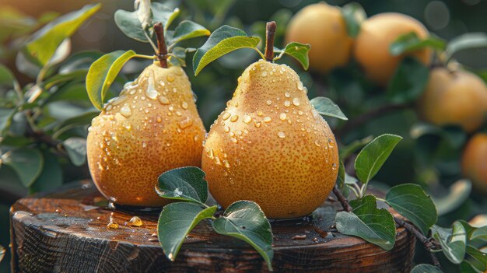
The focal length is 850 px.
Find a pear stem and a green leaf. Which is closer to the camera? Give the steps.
Pear stem: at (161, 45), depth: about 49.5 cm
Green leaf: at (57, 33), depth: about 60.5 cm
Comparison: 49.5 < 60.5
Closer to the camera: pear stem
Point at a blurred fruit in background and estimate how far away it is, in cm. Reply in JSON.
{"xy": [382, 42], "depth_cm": 72.1}
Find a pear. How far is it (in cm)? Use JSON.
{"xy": [271, 145], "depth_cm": 45.0}
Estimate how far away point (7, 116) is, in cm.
56.8
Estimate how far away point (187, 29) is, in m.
0.504
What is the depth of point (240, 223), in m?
0.432
